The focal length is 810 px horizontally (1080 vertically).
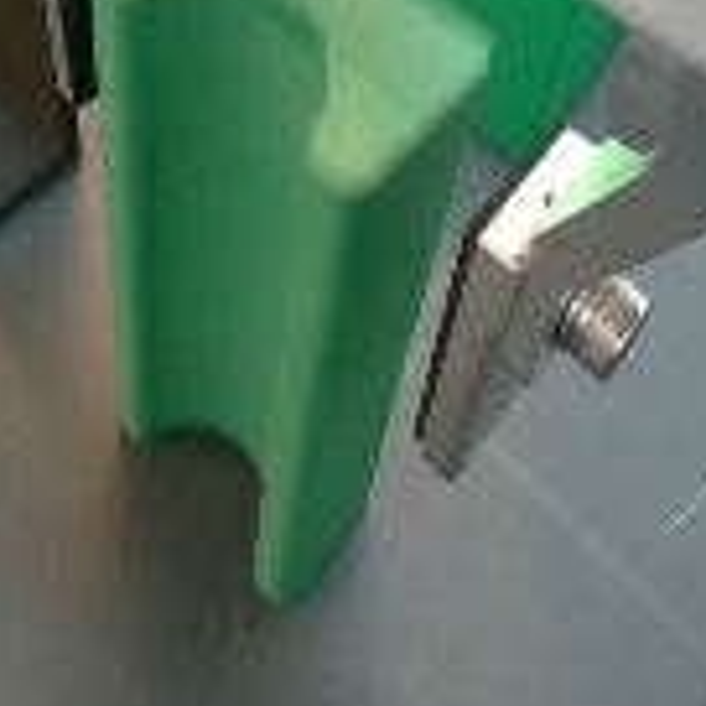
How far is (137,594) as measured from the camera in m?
0.18

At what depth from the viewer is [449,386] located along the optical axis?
0.13 meters

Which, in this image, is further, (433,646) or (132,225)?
(433,646)

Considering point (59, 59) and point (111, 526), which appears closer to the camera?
point (59, 59)

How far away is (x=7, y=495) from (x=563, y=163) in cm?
14.4

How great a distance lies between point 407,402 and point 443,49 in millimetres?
104

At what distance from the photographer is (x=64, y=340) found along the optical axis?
214 millimetres

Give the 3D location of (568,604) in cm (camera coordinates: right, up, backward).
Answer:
(5.1, -4.6, -20.4)

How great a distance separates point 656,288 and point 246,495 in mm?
137

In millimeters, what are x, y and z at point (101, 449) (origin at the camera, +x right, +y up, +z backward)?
(-64, -18, -201)

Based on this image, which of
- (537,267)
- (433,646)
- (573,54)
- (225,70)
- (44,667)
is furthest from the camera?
(573,54)

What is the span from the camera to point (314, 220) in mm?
119

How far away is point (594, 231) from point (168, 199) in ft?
0.28

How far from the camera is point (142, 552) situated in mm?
189

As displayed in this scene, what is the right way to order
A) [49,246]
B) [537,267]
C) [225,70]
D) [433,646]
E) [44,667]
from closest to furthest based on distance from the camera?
[537,267] → [225,70] → [44,667] → [433,646] → [49,246]

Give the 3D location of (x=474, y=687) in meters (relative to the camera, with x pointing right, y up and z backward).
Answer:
(0.027, -0.057, -0.189)

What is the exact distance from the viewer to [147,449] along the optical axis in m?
0.20

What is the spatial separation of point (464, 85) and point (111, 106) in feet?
0.20

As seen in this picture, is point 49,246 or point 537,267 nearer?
point 537,267

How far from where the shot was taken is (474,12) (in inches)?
10.24

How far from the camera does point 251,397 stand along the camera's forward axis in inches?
7.59

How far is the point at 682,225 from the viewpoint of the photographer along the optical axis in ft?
0.32

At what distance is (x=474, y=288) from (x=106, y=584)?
11.2cm
